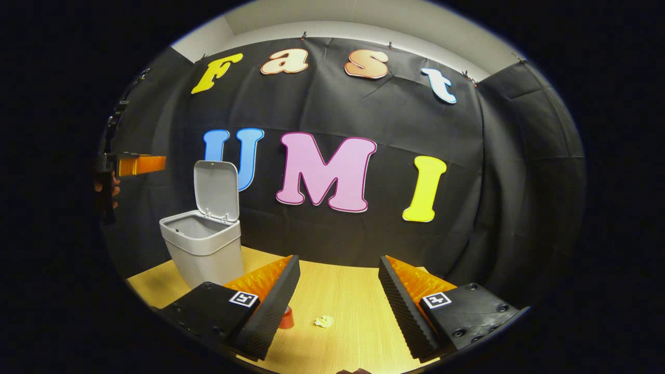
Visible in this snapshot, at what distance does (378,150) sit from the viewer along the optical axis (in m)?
0.58

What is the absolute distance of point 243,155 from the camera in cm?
59.1

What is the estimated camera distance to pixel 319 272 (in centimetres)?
63.4

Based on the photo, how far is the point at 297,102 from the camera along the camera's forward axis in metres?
0.56

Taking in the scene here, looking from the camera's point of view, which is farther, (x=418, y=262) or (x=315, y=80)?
(x=418, y=262)

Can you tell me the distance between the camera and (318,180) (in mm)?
604

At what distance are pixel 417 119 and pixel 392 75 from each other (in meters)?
0.26

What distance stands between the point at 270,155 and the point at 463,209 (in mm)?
888

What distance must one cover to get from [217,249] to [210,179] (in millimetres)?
253

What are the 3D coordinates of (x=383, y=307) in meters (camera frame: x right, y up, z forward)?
(0.164, -0.448, 0.425)

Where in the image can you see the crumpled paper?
(324, 321)

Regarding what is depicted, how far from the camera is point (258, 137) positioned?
58.0cm

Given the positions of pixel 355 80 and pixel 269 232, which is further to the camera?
pixel 269 232

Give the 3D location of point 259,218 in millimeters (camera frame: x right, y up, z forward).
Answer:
(-333, -126, 661)

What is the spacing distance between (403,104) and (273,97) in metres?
0.54

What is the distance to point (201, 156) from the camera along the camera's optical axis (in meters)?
0.57

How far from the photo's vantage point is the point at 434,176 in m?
0.59

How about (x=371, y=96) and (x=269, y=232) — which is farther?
(x=269, y=232)
